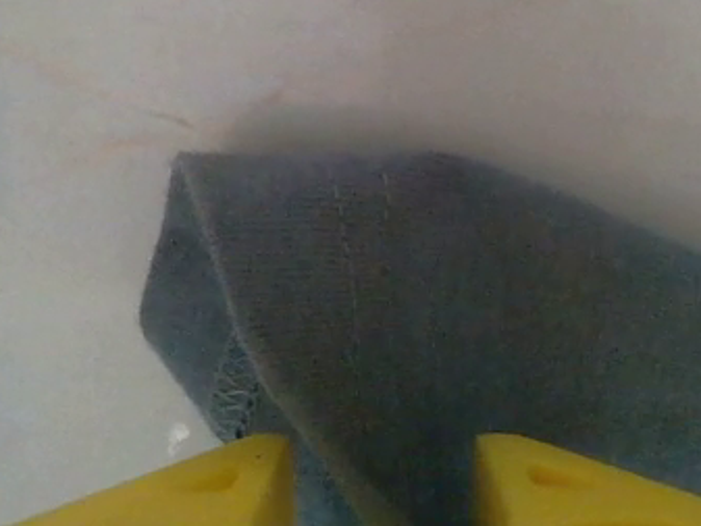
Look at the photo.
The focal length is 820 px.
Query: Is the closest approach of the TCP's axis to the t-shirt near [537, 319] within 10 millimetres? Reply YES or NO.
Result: NO
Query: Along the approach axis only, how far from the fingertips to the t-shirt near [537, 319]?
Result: About 10 millimetres, forward only.
